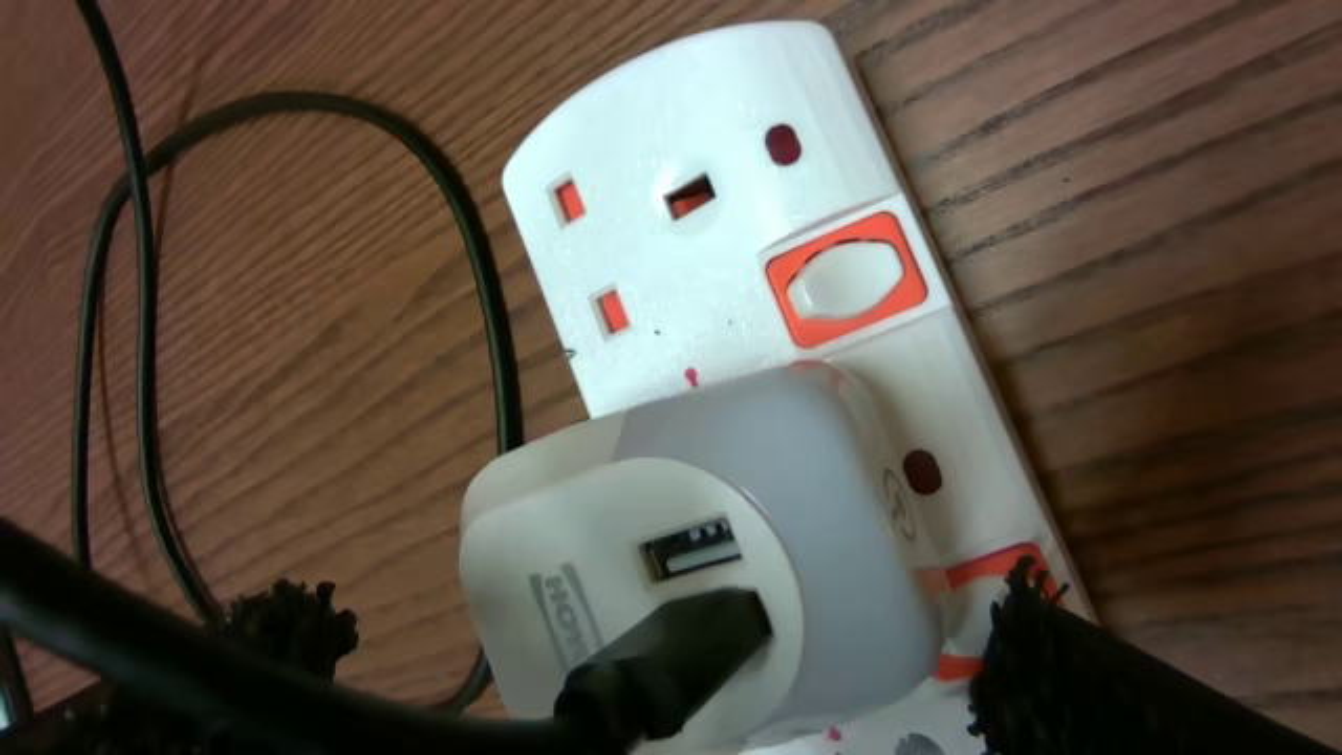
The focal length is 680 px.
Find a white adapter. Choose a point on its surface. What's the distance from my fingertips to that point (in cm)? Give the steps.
Where the fingertips would meet: pixel (663, 624), depth ≈ 9.5 cm
White adapter: pixel (720, 489), depth ≈ 7.9 cm
Ahead = object depth - fingertip depth = 7.9 - 9.5 = -1.6 cm
Right of the fingertips ≈ 0.7 cm
Down from the fingertips ≈ -2.1 cm
Total distance = √(ahead² + right² + down²) = √((-1.6)² + 0.7² + (-2.1)²) = 2.7 cm
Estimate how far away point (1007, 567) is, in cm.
10.0
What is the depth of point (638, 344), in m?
0.120
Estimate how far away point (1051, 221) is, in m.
0.112
